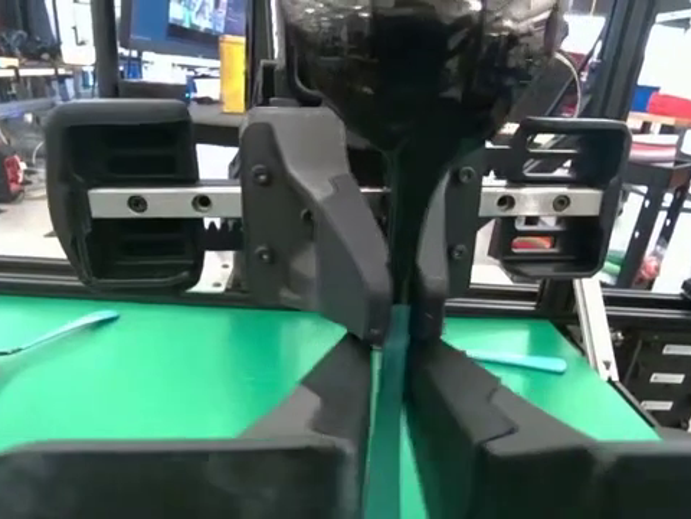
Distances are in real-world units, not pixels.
Judging from the image, how far is point <432, 267> from point <75, 310>? -> 19.7 inches
Can you tell how far point <537, 359> is from the camera? -> 18.5 inches
What's the camera's distance to point <75, 310>? -> 19.3 inches
